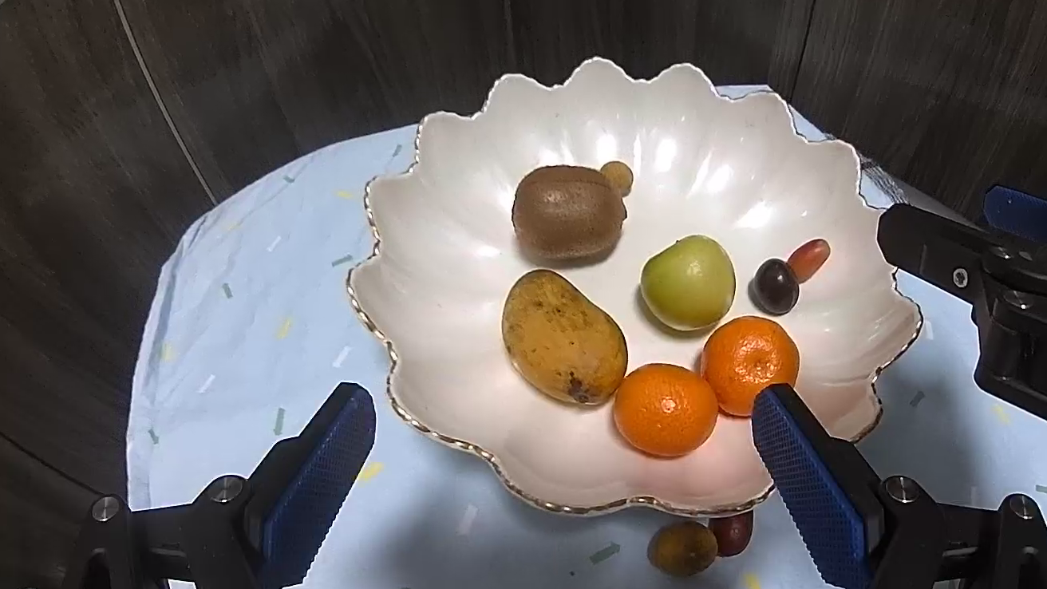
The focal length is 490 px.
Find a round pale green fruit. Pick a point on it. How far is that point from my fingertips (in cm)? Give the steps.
Where the fingertips would meet: at (561, 378), depth ≈ 13.1 cm
Round pale green fruit: at (687, 282), depth ≈ 22.7 cm
Ahead = object depth - fingertip depth = 22.7 - 13.1 = 9.6 cm
Right of the fingertips ≈ 5.9 cm
Down from the fingertips ≈ -2.0 cm
Total distance = √(ahead² + right² + down²) = √(9.6² + 5.9² + (-2.0)²) = 11.4 cm
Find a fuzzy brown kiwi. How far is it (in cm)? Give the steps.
Position in the image: (567, 214)
Edges: (511, 218), (626, 211)
Span in pixels = √((626 - 511)² + (218 - 211)²) = 115 px
Real span ≈ 6.3 cm
Distance from the camera = focal length × real span / span in pixels = 490 × 6.3 / 115 = 26.8 cm
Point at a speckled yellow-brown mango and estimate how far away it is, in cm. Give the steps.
Position in the image: (563, 336)
Edges: (527, 383), (593, 304)
Span in pixels = √((593 - 527)² + (383 - 304)²) = 103 px
Real span ≈ 4.8 cm
Distance from the camera = focal length × real span / span in pixels = 490 × 4.8 / 103 = 22.8 cm
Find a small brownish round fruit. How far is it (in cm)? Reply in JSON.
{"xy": [681, 547], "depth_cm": 16.9}
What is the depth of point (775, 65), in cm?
42.4
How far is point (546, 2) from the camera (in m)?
0.556
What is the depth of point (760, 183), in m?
0.299
